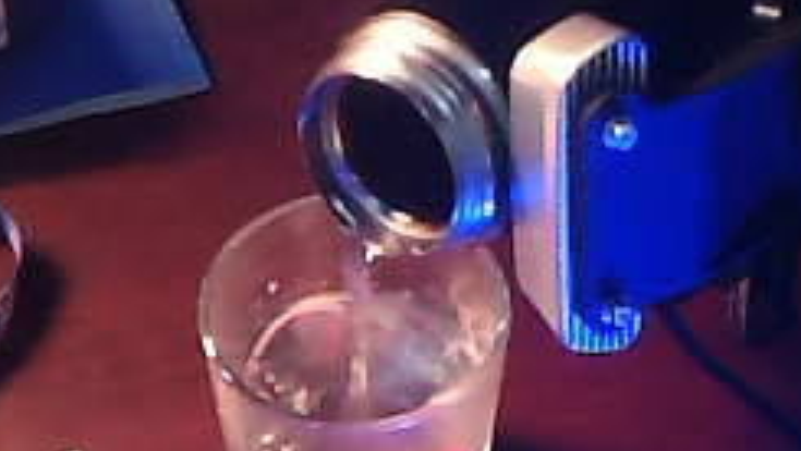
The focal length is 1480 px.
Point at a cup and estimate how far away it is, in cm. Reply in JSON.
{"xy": [351, 361], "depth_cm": 42.6}
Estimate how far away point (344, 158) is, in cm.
33.9
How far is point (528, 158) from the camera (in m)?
0.322
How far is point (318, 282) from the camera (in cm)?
40.9
